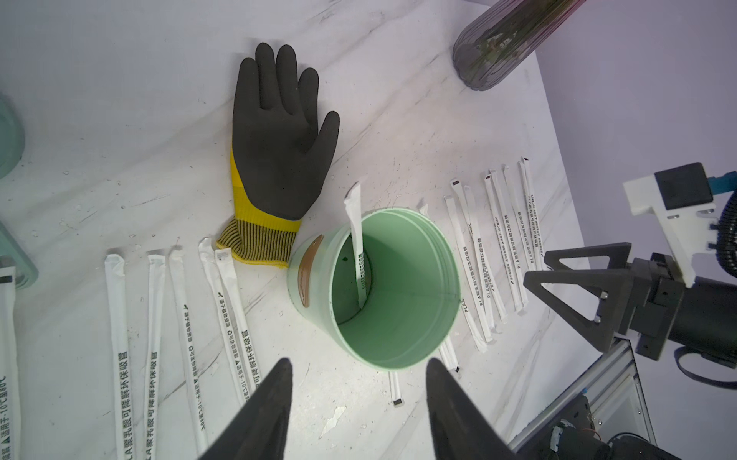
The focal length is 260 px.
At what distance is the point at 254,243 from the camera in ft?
0.894

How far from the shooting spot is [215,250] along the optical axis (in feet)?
0.882

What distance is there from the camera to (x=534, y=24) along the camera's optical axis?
14.16 inches

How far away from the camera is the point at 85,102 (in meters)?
0.238

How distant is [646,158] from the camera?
0.496 metres

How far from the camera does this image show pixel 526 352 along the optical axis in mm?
444

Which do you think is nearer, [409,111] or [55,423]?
[55,423]

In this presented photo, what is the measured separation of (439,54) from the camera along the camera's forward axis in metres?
0.442

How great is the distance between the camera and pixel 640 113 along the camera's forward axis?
49.2 cm

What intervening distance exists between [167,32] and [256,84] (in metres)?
0.100

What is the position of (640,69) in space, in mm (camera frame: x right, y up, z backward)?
(519, 274, -482)

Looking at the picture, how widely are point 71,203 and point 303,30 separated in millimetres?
307

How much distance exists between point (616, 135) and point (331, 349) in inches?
26.27

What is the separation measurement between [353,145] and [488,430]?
1.071ft

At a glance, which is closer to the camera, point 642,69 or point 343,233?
point 343,233

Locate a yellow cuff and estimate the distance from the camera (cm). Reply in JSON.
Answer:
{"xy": [265, 239], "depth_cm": 28.0}

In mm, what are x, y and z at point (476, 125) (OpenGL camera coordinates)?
(202, 168, -460)

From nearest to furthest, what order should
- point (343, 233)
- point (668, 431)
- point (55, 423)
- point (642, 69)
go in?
point (343, 233), point (55, 423), point (642, 69), point (668, 431)
